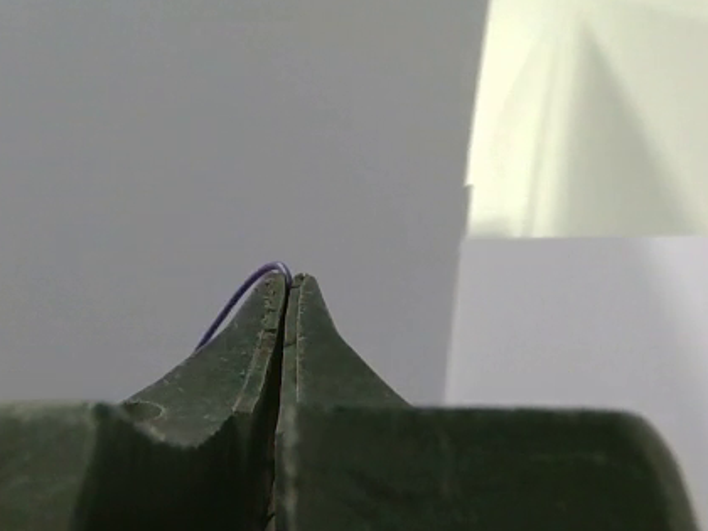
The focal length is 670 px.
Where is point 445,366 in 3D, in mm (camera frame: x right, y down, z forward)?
(99, 109, 746)

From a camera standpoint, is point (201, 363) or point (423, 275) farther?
point (423, 275)

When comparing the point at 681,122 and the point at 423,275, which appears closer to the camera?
the point at 681,122

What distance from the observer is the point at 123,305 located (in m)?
0.636

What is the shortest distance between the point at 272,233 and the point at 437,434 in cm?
64.4

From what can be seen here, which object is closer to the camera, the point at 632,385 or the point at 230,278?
the point at 632,385

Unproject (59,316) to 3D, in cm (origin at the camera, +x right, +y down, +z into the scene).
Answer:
(-28.1, 4.8, 62.0)

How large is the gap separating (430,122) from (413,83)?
0.045m

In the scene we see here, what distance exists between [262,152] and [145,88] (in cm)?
12.9

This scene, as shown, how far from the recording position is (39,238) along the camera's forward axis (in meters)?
0.606

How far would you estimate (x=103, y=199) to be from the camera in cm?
61.9

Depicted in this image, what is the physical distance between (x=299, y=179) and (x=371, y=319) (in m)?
0.167

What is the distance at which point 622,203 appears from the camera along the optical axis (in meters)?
0.605

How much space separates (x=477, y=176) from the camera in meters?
0.887

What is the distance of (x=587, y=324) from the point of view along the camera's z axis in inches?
22.48

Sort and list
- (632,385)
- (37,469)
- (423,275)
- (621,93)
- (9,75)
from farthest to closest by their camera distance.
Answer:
(423,275) → (621,93) → (9,75) → (632,385) → (37,469)

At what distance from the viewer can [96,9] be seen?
594 mm

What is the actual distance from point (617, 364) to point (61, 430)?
55.3cm

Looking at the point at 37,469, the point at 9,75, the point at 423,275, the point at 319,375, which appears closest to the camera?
the point at 37,469

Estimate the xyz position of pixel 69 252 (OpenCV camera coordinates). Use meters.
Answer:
(-0.271, -0.012, 0.615)

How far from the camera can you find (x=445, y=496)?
0.106 ft

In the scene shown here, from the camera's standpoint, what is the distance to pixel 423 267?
72.3 centimetres
